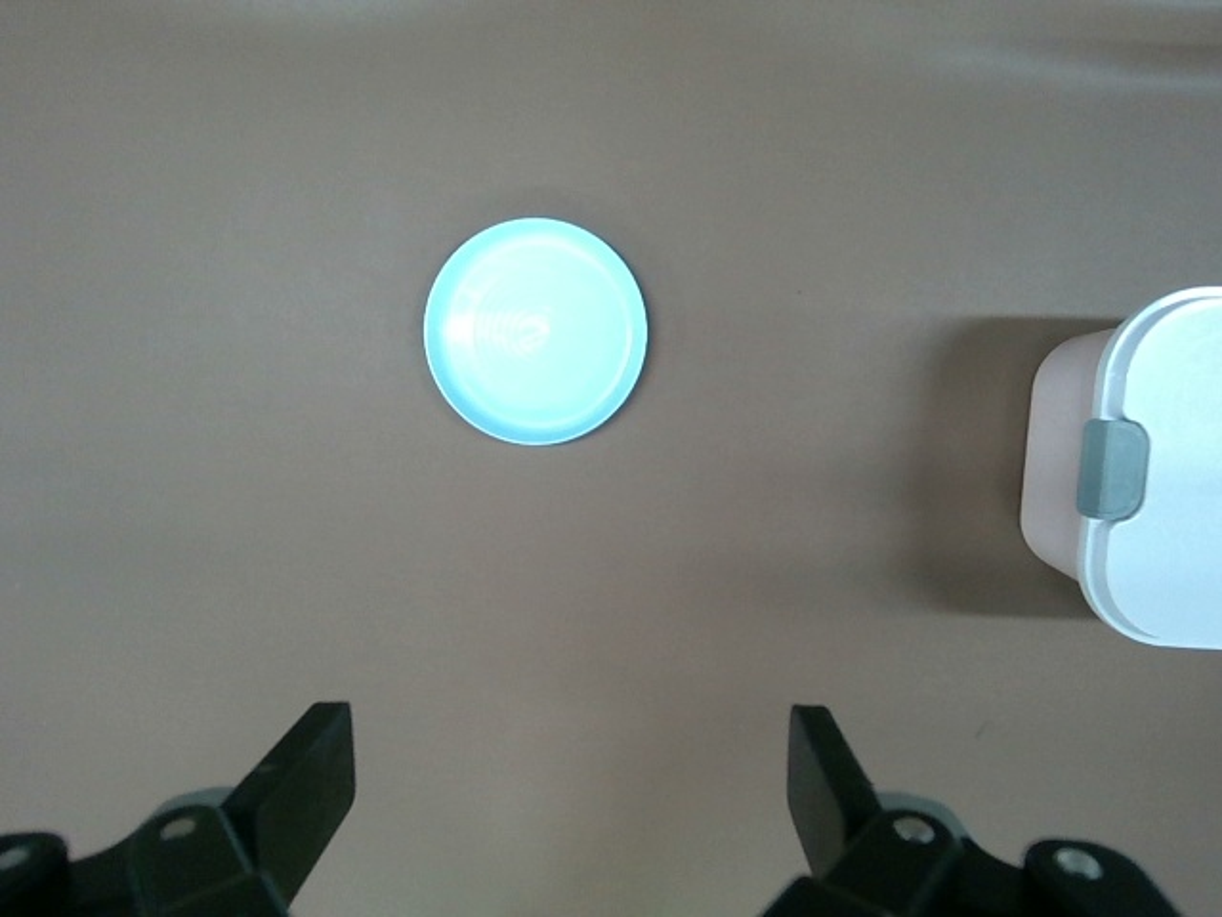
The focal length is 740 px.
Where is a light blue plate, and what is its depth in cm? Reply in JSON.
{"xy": [537, 331], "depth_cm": 62.3}
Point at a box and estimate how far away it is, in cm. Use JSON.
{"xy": [1165, 480], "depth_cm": 47.6}
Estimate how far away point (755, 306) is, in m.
0.623
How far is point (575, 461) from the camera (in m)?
0.643
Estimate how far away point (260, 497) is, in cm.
65.5
